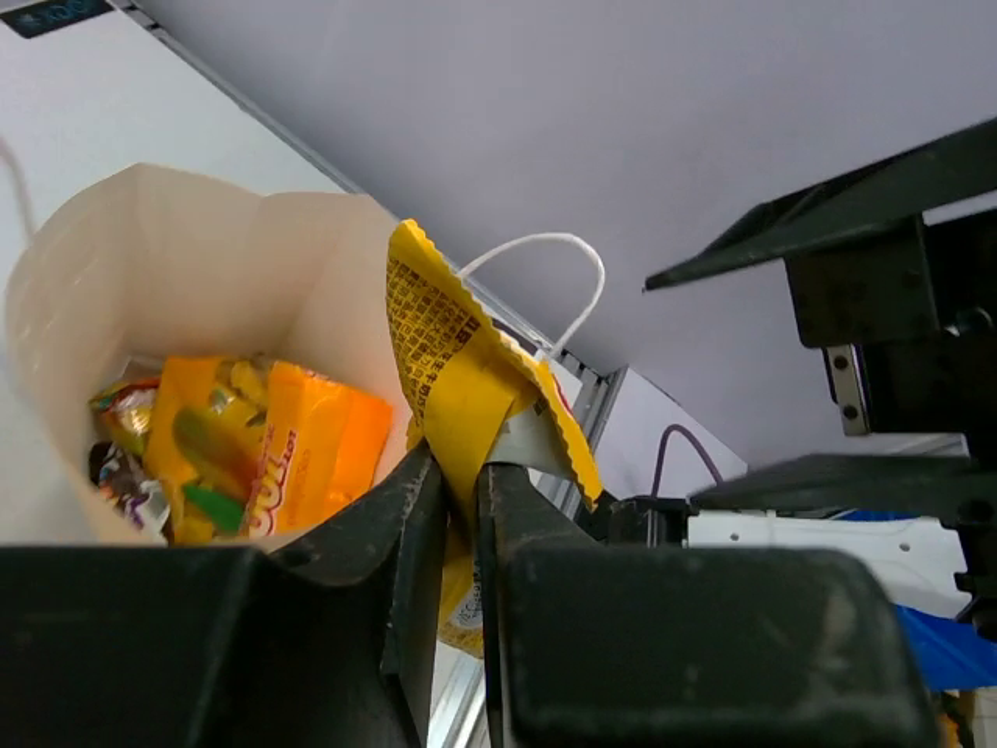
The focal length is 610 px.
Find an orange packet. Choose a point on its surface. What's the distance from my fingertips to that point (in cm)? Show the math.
Where the fingertips would meet: pixel (464, 448), depth: about 14.9 cm
Orange packet: pixel (327, 427), depth: about 36.3 cm
Ahead = object depth - fingertip depth = 36.3 - 14.9 = 21.4 cm
Right of the fingertips: about -8.9 cm
Down from the fingertips: about 1.2 cm
Total distance = sqrt(ahead^2 + right^2 + down^2) = sqrt(21.4^2 + (-8.9)^2 + 1.2^2) = 23.2 cm
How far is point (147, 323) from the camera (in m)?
0.40
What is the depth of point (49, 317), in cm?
27.7
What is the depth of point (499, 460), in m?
0.12
